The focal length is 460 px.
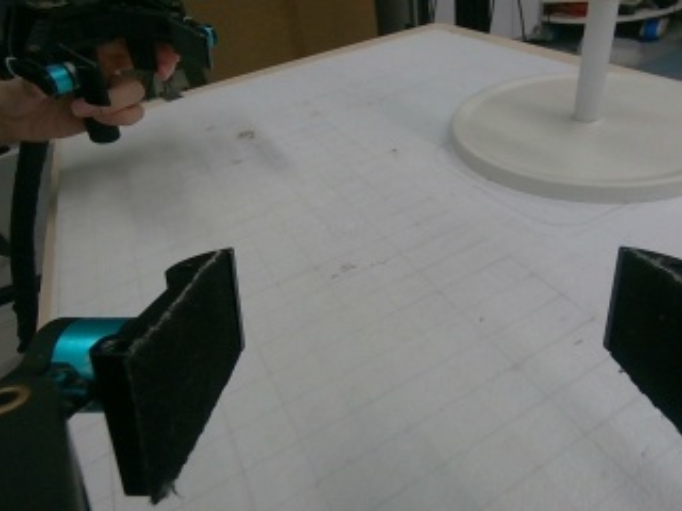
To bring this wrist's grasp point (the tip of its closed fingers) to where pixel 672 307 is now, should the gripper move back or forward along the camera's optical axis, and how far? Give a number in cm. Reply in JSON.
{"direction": "back", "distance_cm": 3.7}

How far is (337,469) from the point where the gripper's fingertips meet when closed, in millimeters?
102

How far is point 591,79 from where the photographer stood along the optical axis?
32.0 centimetres

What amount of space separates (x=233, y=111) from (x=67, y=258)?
0.818ft

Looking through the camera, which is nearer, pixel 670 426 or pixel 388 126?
pixel 670 426

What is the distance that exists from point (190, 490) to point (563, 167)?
0.279 metres

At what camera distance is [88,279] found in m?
0.306

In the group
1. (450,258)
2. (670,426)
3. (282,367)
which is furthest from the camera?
(450,258)

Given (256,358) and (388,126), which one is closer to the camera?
(256,358)

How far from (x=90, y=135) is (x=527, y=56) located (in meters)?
0.446

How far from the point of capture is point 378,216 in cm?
30.6

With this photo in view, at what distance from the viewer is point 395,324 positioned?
0.751 ft

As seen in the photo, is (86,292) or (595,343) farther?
(86,292)

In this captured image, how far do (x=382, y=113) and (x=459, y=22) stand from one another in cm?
115.0

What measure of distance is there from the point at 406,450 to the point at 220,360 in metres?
0.115

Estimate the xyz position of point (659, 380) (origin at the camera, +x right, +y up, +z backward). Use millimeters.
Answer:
(57, -22, -78)

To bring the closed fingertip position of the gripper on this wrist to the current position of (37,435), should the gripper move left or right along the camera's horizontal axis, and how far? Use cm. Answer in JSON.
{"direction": "left", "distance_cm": 5.0}

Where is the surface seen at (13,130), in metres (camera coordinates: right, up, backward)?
(-0.252, 0.096, -0.374)

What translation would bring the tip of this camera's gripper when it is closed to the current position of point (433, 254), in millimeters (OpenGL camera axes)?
(37, 7, -155)

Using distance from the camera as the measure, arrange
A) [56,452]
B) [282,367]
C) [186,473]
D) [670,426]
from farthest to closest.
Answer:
[282,367] > [186,473] > [670,426] > [56,452]

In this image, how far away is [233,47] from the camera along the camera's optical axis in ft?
5.379

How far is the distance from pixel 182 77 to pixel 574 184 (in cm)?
201.8

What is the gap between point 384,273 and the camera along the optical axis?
0.855 ft

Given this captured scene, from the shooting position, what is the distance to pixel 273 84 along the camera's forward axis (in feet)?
1.853

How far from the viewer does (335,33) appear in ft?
5.815

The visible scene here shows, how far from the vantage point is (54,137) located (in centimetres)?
38.7

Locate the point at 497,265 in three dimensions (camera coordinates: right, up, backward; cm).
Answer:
(8.6, -0.5, -25.0)
